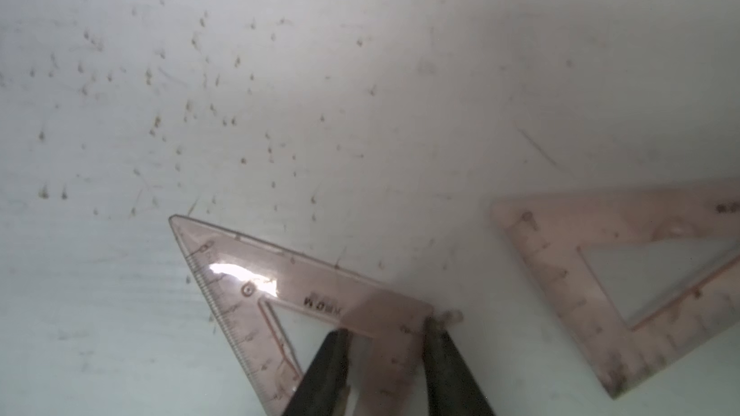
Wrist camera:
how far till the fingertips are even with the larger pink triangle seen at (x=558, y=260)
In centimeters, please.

About 1.0 centimeters.

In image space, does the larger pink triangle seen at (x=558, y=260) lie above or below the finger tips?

Above.

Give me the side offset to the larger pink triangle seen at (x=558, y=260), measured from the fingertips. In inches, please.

2.1 inches right.

